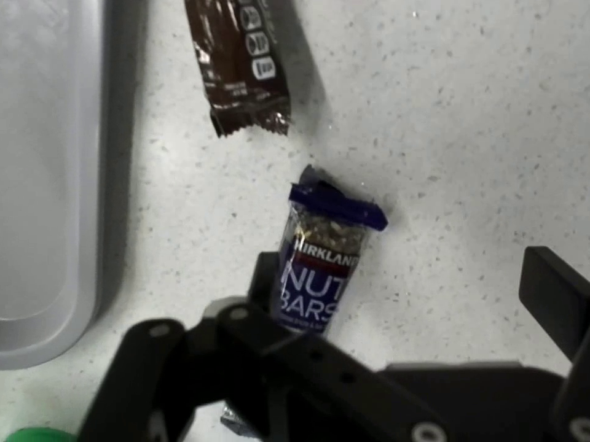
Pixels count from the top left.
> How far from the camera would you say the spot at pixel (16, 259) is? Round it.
9 in or so.
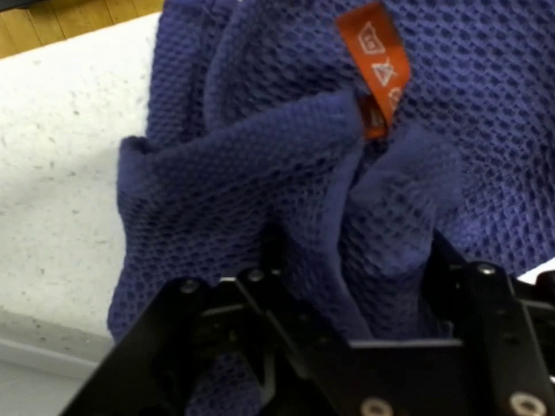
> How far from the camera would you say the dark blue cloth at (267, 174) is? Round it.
5 in or so.
